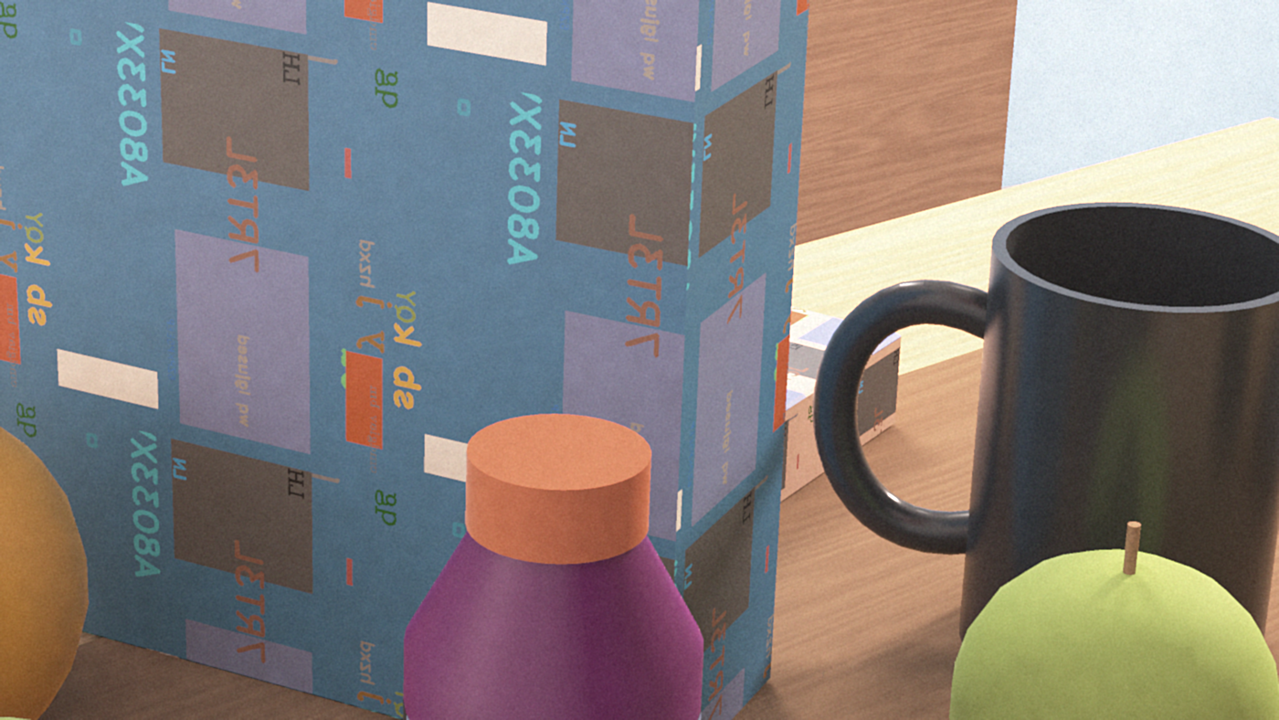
Depth comparison of the point at (796,286) and the mug at (1092,398): the farther is the point at (796,286).
Looking through the camera, the point at (1096,1) is about 377.3 cm away.
The point at (443,318) and the mug at (1092,398) are 13.7 cm apart.
From the lens, the point at (443,318) is about 58.1 cm away.
The point at (441,567) lies at roughly 60.2 cm from the camera.
The picture puts the point at (393,298) at a depth of 58.5 cm.
